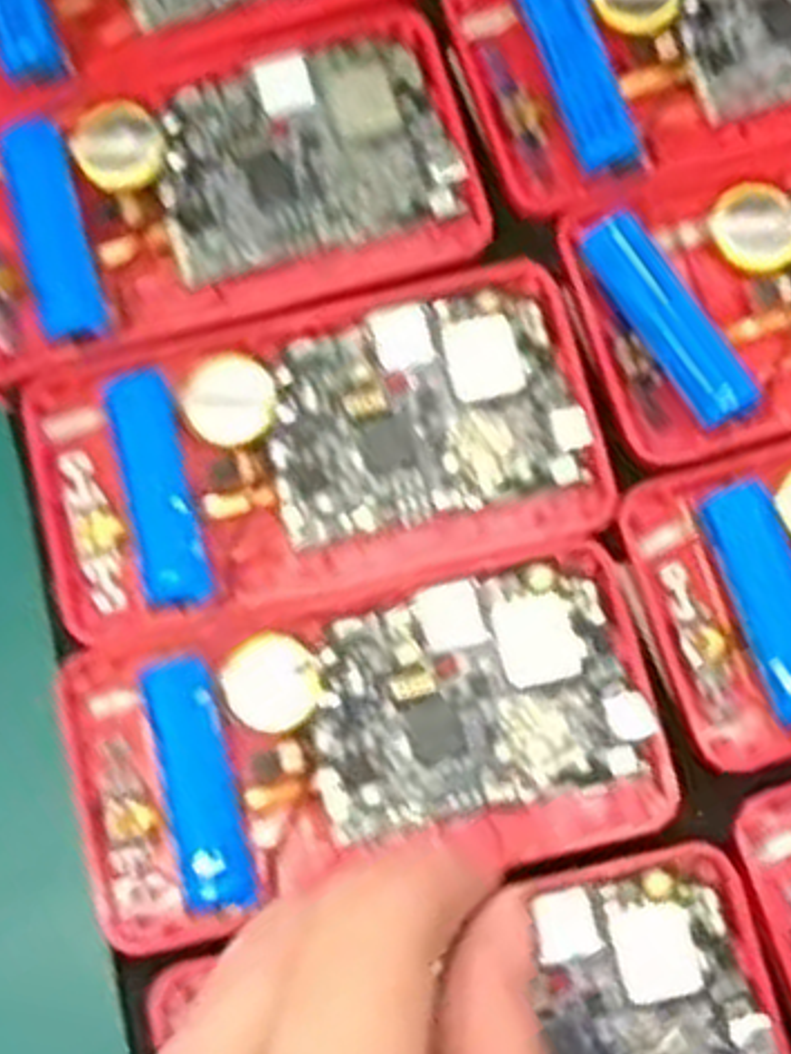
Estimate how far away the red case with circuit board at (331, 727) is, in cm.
34.8
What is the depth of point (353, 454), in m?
0.349
